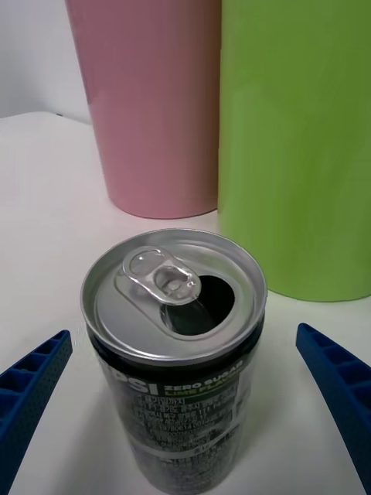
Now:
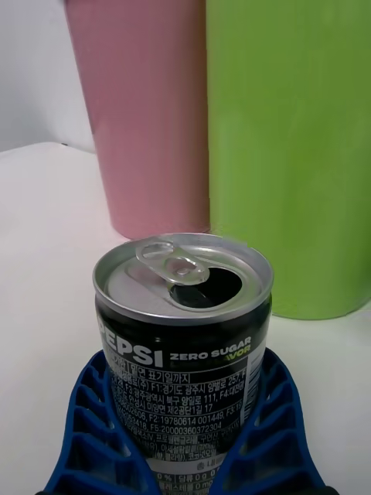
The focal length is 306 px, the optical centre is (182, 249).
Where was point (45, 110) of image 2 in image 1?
[37, 77]
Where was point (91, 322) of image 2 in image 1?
hidden
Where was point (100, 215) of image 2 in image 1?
[97, 189]
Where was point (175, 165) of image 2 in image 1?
[181, 133]
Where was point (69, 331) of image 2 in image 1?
[62, 315]
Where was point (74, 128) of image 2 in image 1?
[69, 96]
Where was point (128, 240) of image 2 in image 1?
[128, 216]
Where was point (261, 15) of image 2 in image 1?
out of view
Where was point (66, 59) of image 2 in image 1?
[59, 16]
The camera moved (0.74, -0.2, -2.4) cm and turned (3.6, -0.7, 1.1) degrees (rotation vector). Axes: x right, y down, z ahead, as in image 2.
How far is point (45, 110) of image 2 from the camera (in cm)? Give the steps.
Match in image 1: (37, 77)
Lens distortion: too large to triangulate
Depth by eye ~ 70.3 cm
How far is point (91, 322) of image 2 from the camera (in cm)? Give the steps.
Match in image 1: hidden, so can't triangulate
Depth by eye ~ 24.2 cm
